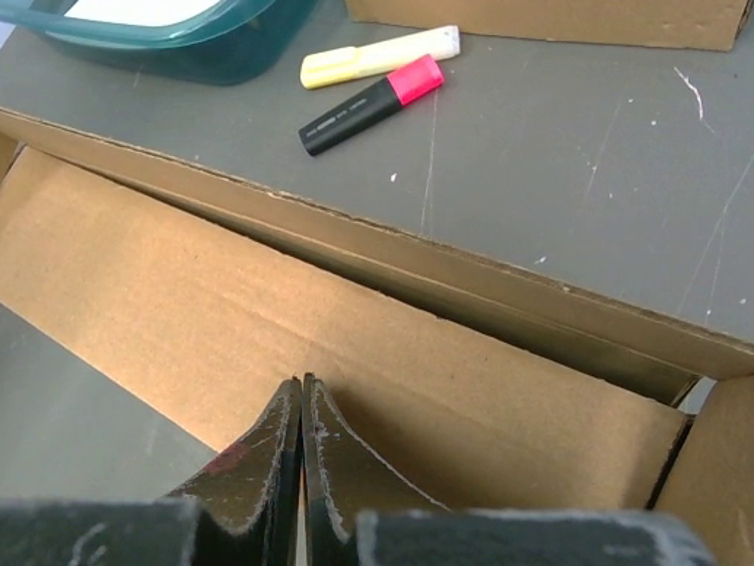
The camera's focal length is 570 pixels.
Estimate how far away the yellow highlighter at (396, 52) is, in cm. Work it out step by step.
Real size ≈ 11.6 cm
Opposite edges: (301, 74), (459, 39)
Size in pixels = √((459 − 301)² + (74 − 39)²) = 162 px
Depth = focal length × real size / size in pixels = 570 × 11.6 / 162 = 40.8 cm
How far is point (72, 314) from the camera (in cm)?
19.7
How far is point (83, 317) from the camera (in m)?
0.194
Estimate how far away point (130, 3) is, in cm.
50.7
